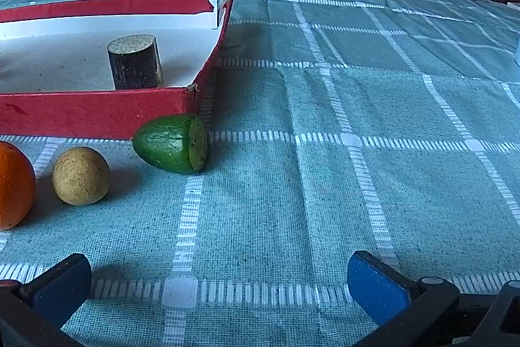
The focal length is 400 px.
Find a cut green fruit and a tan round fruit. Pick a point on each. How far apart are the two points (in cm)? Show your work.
Cut green fruit: at (172, 144), depth ≈ 19.4 cm
Tan round fruit: at (81, 176), depth ≈ 17.5 cm
Gap in the image plane ≈ 4.3 cm
Depth gap = 19.4 - 17.5 = 1.9 cm
Distance = sqrt(gap in the image plane^2 + depth gap^2) = sqrt(4.3^2 + 1.9^2) = 4.7 cm
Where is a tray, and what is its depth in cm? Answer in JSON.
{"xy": [22, 117], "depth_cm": 22.2}
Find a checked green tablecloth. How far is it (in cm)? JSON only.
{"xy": [384, 181], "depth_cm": 20.2}
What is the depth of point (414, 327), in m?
0.07
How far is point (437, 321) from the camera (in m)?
0.07
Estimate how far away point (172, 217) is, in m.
0.18
